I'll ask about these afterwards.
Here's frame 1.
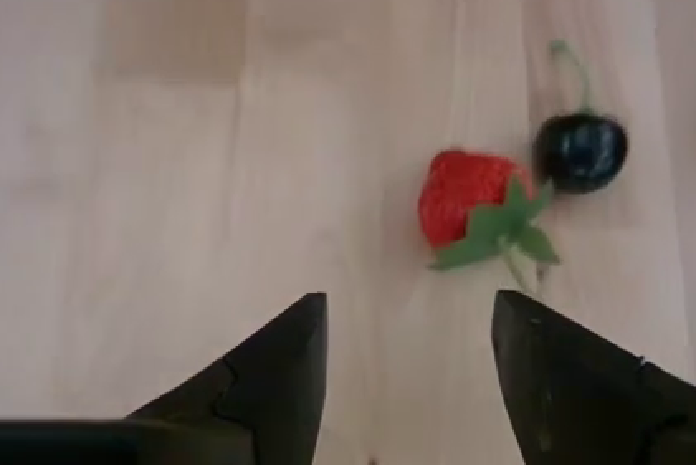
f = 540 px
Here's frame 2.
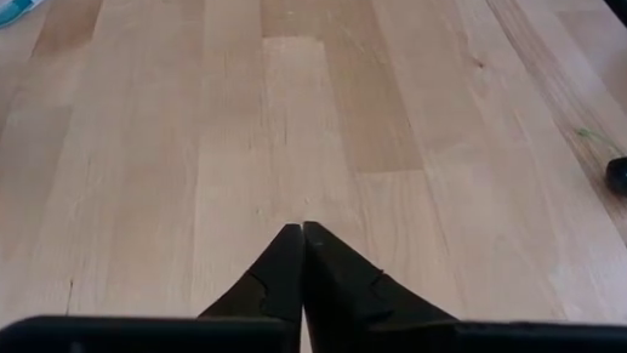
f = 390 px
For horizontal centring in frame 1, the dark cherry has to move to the left.
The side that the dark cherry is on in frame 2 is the right.
